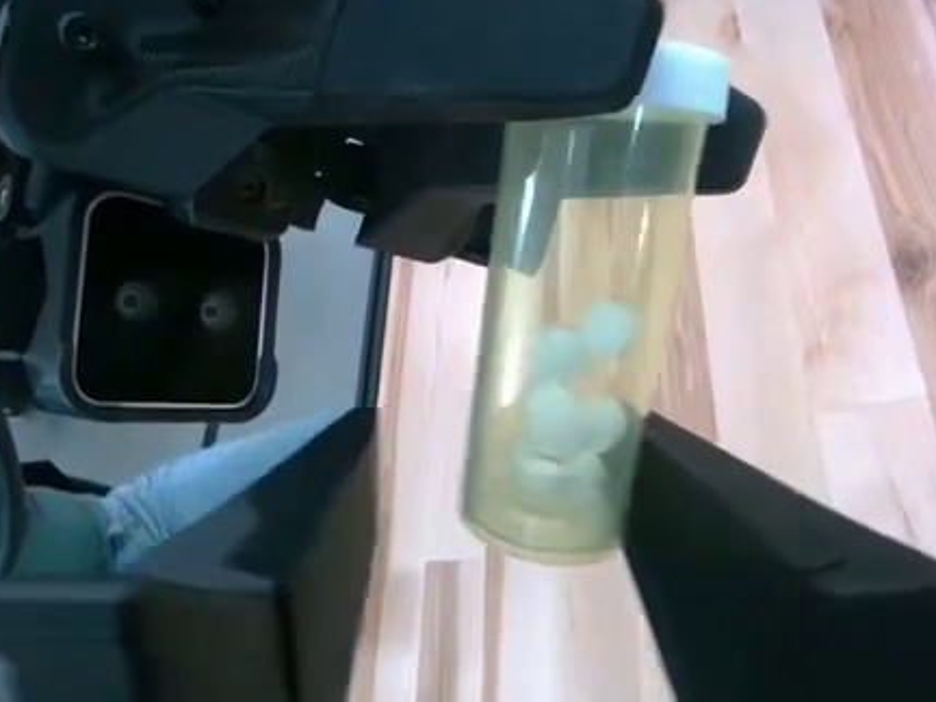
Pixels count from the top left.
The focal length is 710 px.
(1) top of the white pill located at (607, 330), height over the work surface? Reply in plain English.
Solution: Its top is 26.4 cm up.
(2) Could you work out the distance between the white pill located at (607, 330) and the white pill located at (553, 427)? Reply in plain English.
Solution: About 1.4 cm.
